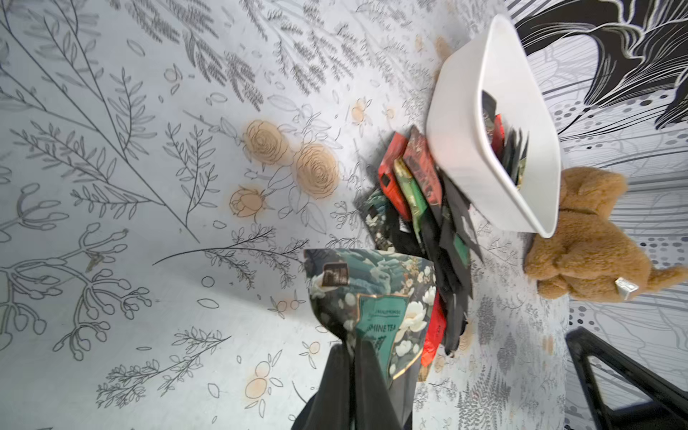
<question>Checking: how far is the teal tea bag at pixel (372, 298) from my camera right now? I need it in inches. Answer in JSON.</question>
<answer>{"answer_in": 3.5}</answer>
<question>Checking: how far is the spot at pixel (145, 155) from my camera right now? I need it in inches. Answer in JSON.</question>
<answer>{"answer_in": 4.9}</answer>
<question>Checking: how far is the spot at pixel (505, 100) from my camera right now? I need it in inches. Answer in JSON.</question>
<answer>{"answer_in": 13.3}</answer>
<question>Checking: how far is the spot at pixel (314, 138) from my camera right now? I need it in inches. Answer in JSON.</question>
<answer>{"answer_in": 7.3}</answer>
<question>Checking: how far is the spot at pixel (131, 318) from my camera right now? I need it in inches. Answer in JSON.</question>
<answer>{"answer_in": 4.7}</answer>
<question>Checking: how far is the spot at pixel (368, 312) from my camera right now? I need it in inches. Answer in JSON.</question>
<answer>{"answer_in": 3.4}</answer>
